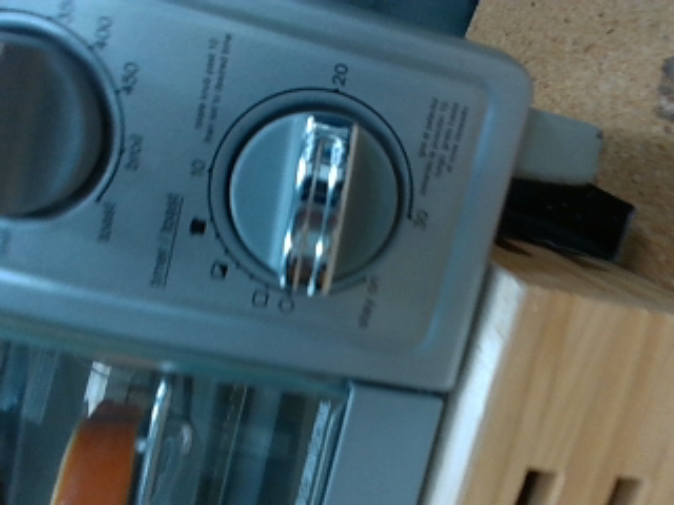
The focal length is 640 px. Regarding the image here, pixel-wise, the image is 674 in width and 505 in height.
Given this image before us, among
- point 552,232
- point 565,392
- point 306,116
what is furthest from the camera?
point 552,232

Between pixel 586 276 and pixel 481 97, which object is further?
pixel 586 276

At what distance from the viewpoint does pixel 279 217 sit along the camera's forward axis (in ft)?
0.43

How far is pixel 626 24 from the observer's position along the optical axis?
23.5 centimetres

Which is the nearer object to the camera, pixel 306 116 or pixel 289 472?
pixel 306 116

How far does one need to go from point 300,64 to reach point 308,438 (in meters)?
0.09

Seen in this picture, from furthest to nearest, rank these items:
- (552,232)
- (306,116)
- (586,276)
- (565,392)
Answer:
1. (552,232)
2. (586,276)
3. (565,392)
4. (306,116)

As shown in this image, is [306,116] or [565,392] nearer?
[306,116]

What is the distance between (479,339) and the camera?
15.1 cm

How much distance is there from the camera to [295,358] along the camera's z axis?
14.4 centimetres

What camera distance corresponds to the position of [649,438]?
15.9 cm

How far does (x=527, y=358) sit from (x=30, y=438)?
0.12 meters

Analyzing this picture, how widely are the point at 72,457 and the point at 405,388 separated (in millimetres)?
82

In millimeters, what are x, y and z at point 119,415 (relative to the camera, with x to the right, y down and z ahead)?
(-54, 39, 153)

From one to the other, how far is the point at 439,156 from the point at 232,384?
69 mm

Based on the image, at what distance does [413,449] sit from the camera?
15.4cm

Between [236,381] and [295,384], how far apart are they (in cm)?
1.3

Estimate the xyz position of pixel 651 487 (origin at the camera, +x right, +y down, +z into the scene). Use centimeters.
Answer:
(7.7, 6.0, 16.4)

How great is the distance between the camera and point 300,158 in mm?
126

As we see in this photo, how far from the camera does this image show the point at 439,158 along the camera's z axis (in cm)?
13.9

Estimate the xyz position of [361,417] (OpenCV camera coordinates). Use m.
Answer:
(0.003, 0.039, 0.151)

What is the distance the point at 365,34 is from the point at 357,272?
5.0 cm

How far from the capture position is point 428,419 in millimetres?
153
